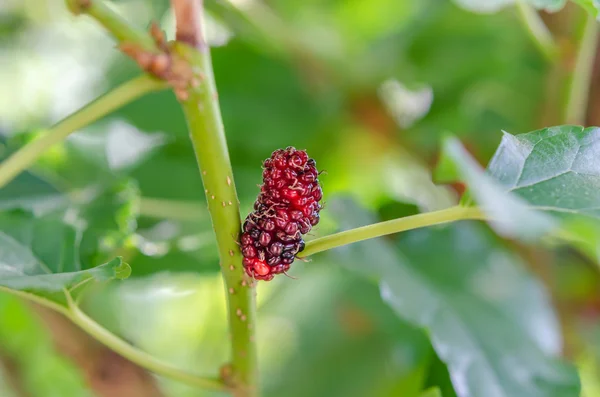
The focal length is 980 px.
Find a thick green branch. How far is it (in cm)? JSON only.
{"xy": [221, 209], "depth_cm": 18.1}
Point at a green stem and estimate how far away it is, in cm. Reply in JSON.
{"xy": [391, 228], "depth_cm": 17.6}
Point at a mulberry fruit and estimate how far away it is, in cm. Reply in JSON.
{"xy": [281, 213], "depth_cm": 18.5}
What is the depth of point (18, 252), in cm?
20.4
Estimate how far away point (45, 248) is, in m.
0.207
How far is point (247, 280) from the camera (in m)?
0.187
